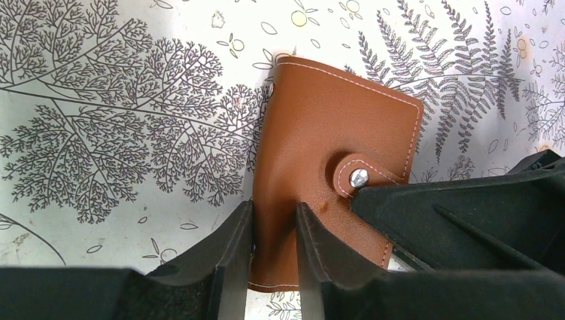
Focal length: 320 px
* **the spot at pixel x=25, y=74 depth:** 4.8 in
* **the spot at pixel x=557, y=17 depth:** 9.5 in
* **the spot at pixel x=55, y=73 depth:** 4.9 in
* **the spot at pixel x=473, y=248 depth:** 5.2 in
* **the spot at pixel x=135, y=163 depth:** 5.3 in
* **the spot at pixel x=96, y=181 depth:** 5.1 in
